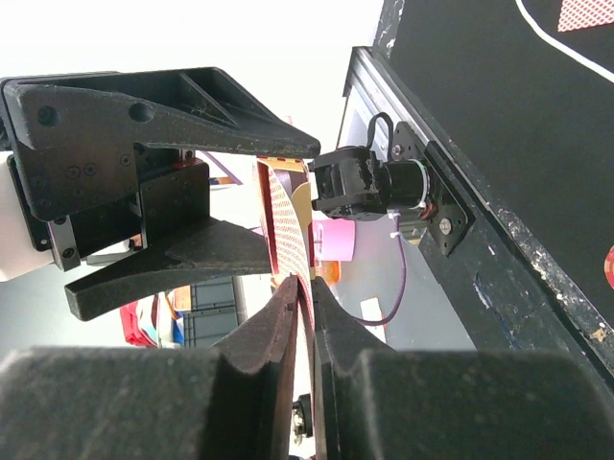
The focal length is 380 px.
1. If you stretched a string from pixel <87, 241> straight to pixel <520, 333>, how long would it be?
37.5 centimeters.
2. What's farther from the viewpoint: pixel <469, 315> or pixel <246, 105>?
Pixel <469, 315>.
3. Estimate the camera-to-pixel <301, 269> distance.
14.2 centimeters.
